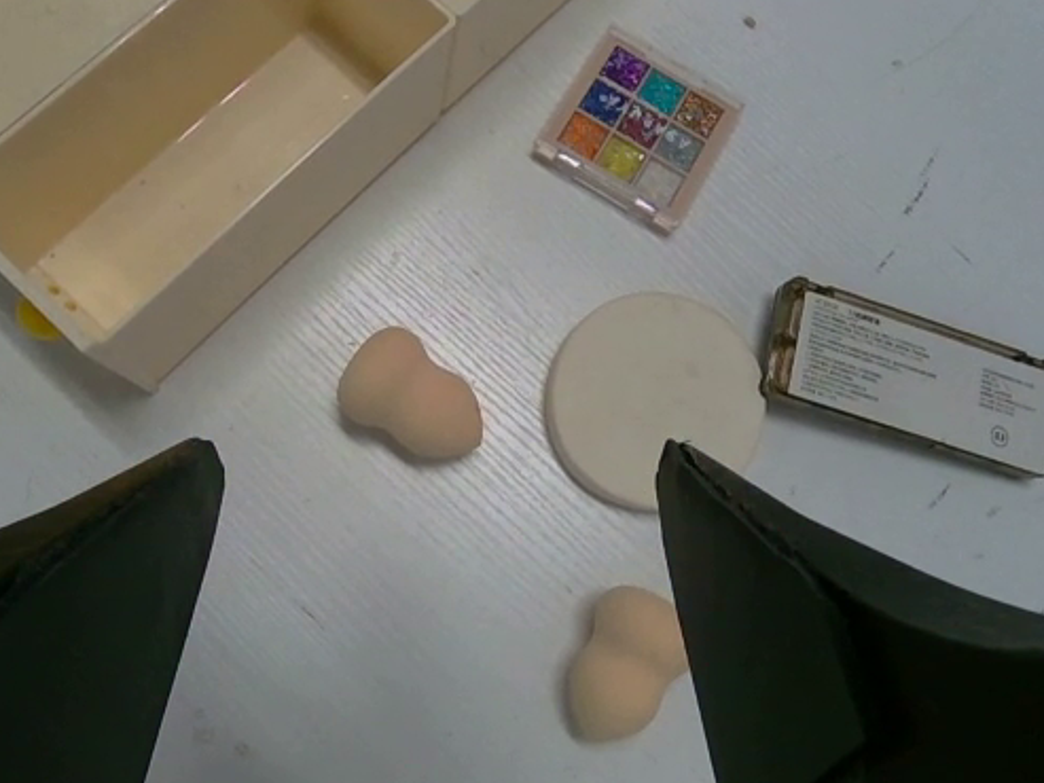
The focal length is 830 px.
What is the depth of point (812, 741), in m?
0.08
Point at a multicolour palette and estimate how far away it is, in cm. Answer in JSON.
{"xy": [638, 130], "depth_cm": 36.1}
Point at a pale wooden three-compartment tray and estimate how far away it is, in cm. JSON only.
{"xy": [140, 62], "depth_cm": 28.7}
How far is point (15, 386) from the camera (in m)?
0.32
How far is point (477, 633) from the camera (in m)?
0.32
